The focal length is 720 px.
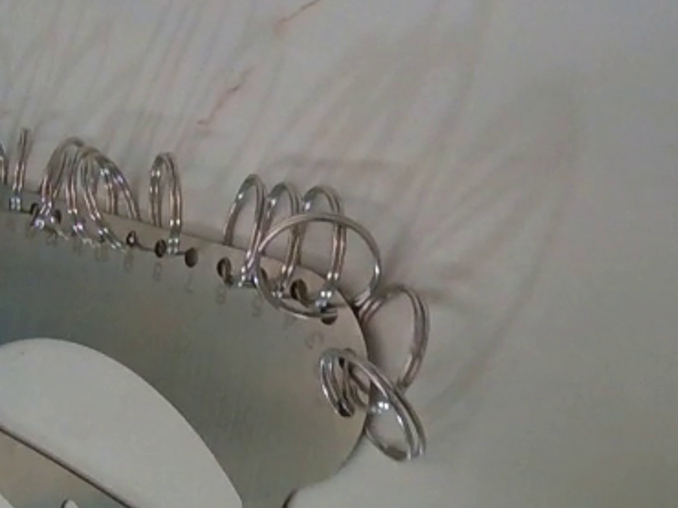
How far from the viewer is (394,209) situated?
0.133 m

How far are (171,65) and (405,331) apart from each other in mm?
88

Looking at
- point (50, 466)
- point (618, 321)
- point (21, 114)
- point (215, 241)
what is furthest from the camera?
point (21, 114)

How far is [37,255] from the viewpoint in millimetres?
191

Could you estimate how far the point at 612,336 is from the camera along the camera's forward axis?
0.109 metres

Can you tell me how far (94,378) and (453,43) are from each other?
0.115 meters

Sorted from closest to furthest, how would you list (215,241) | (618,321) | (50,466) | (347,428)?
(618,321), (347,428), (215,241), (50,466)

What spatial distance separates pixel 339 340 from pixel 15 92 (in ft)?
0.433

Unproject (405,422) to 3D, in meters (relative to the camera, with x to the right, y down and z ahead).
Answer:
(0.012, 0.030, 0.126)

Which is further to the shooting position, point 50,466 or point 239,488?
point 50,466

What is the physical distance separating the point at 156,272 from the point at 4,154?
7.5cm

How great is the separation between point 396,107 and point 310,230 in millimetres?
29

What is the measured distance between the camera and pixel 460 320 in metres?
0.123

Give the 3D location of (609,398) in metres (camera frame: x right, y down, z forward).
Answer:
(0.041, 0.022, 0.108)

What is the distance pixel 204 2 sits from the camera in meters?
0.167

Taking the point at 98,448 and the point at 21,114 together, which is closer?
the point at 98,448

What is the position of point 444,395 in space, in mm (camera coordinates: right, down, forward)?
(18, 24, 123)

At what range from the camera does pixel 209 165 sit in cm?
16.1

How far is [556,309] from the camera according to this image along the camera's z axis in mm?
114

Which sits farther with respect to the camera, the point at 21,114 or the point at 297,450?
the point at 21,114

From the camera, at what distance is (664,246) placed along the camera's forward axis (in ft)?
0.348

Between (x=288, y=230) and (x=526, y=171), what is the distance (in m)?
0.050

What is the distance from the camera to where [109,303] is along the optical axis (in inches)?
6.82
